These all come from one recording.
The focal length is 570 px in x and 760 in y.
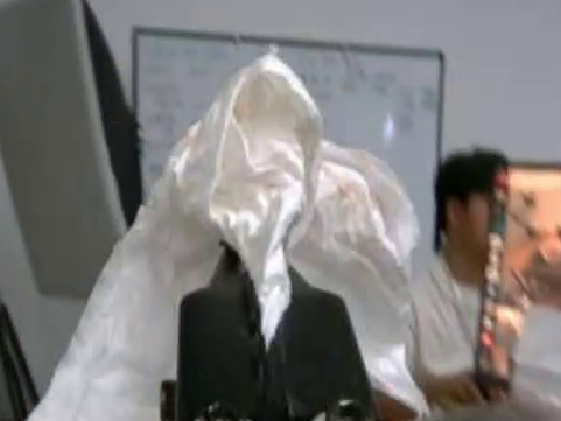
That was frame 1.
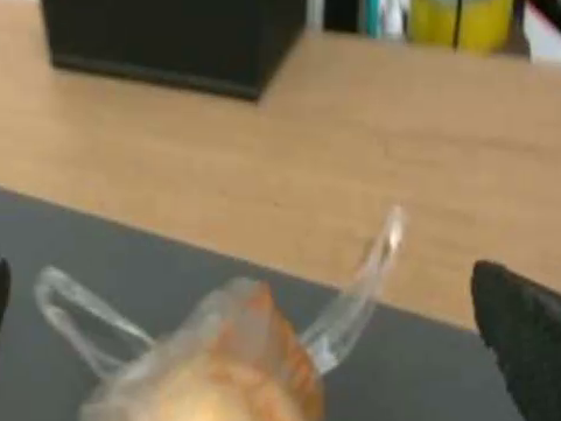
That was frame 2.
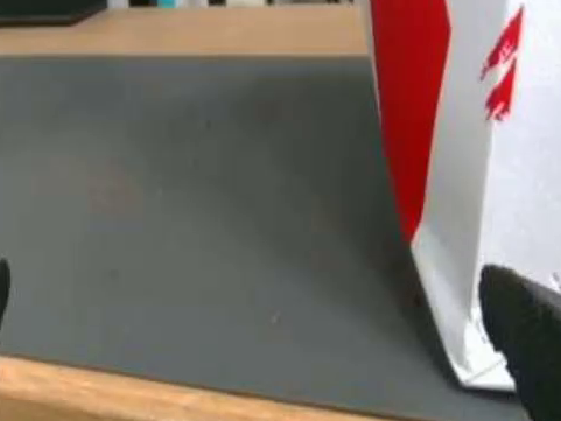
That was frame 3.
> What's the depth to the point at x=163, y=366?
0.7ft.
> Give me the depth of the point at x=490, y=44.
0.7ft.
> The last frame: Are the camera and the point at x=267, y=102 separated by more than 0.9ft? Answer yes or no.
Yes.
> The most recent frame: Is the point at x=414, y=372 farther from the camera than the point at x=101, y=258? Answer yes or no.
No.
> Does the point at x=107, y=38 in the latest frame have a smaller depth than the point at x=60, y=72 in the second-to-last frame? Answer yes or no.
No.
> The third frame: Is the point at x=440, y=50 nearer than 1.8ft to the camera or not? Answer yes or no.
Yes.
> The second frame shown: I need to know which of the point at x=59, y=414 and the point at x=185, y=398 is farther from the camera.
The point at x=59, y=414.
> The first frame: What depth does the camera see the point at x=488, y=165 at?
6.3ft.
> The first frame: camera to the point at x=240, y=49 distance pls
8.9ft.
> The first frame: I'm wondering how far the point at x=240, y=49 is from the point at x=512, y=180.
5.4ft.
